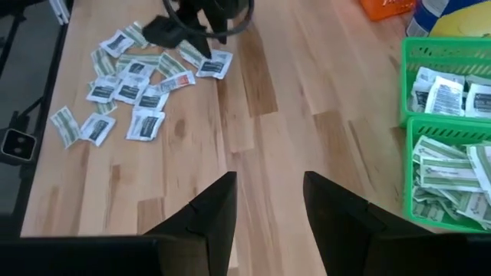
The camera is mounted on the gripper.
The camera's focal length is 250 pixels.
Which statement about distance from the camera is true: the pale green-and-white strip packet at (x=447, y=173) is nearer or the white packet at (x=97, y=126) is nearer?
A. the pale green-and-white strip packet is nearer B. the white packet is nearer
A
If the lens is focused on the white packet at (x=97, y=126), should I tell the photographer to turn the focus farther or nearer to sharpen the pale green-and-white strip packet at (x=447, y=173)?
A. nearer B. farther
A
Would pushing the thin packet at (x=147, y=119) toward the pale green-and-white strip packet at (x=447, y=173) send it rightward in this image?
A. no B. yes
B
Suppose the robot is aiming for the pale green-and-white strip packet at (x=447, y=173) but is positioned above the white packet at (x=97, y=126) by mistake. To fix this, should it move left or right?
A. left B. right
B
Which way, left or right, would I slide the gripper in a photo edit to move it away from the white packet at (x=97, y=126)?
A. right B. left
A
